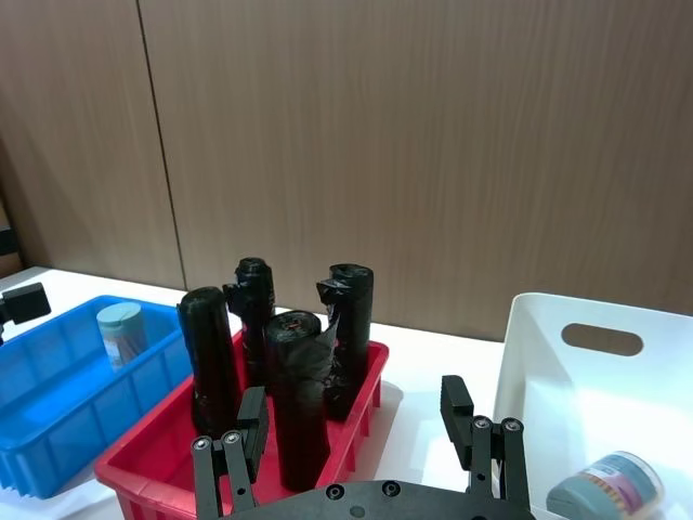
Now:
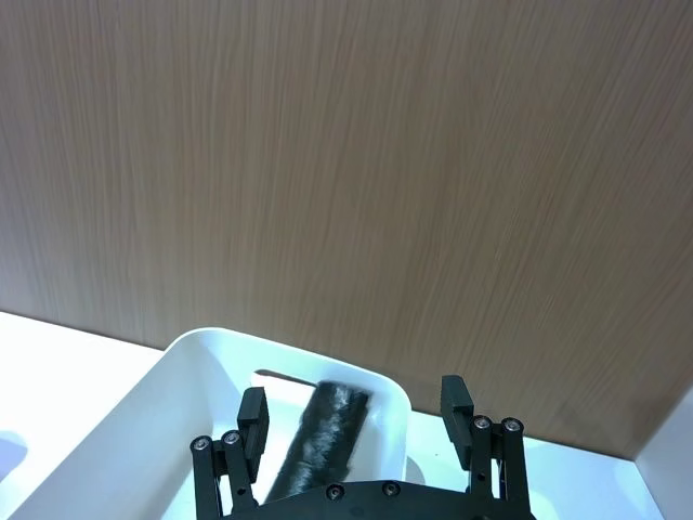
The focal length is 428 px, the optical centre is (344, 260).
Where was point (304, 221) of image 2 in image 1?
[585, 211]
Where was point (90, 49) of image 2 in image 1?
[426, 114]
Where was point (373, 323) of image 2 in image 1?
[645, 290]
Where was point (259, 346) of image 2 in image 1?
[573, 301]
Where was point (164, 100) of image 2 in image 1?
[477, 139]
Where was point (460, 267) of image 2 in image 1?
out of view
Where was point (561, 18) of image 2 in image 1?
out of view
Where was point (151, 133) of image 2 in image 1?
[464, 164]
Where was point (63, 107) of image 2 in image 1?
[400, 156]
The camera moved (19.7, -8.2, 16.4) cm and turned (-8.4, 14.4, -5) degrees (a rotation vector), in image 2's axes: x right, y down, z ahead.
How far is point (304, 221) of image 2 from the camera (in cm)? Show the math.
Same point in image 1: (585, 211)
Lens distortion: small
With the camera's turn undone = (585, 211) rotated by (8.4, -14.4, 5) degrees = (468, 169)
Parallax in x = 468 - 304 = 164 px
Pixels from centre = 468 - 344 = 124 px
Depth = (focal length · move right - pixels from centre · move ahead) / parallax = (428 · 19.7 - 124 · 16.4) / 164 = (8431.6 - 2033.6) / 164 = 6398 / 164 = 39.0 cm
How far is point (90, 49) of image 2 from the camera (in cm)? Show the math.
Same point in image 1: (426, 114)
Lens distortion: small
With the camera's turn undone = (426, 114) rotated by (8.4, -14.4, 5) degrees = (335, 47)
Parallax in x = 335 - 90 = 245 px
Pixels from centre = 335 - 344 = -9 px
Depth = (focal length · move right - pixels from centre · move ahead) / parallax = (428 · 19.7 - (-9) · 16.4) / 245 = (8431.6 - (-147.6)) / 245 = 8579.2 / 245 = 35.0 cm
